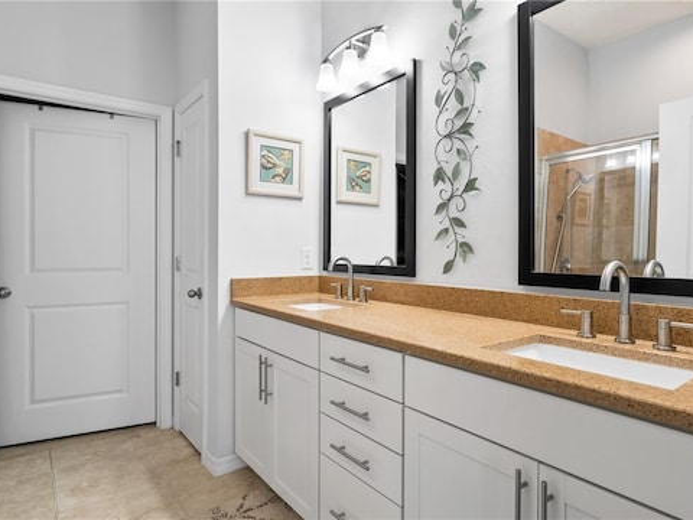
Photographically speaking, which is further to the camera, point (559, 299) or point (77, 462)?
point (77, 462)

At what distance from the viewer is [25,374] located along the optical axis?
260 cm

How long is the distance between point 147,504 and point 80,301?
1.30 metres

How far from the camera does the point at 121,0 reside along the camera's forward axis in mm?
2754

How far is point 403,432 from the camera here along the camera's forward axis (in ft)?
4.06

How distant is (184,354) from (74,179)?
1.20 metres

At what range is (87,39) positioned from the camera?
8.75 feet

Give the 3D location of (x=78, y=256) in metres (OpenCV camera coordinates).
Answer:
(-1.56, -0.02, 2.72)

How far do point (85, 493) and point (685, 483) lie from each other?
7.60ft

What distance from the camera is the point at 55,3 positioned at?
2580mm

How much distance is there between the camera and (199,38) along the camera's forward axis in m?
2.49

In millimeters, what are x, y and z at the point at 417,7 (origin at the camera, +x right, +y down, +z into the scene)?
(320, -1117, 2009)

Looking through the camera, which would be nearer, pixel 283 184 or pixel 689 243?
pixel 689 243

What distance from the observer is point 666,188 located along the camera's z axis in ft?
3.98

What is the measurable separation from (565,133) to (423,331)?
791 millimetres

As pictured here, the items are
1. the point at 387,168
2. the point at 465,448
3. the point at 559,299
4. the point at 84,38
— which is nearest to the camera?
the point at 465,448

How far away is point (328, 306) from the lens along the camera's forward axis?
222cm

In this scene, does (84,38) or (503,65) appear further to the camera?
(84,38)

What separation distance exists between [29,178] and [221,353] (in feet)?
4.92

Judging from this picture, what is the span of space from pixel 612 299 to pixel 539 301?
0.22m

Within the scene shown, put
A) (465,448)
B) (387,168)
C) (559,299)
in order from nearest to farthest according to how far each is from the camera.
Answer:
(465,448), (559,299), (387,168)

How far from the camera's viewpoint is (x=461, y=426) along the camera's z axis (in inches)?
42.0

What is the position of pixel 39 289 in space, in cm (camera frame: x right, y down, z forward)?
(-173, 17, 263)
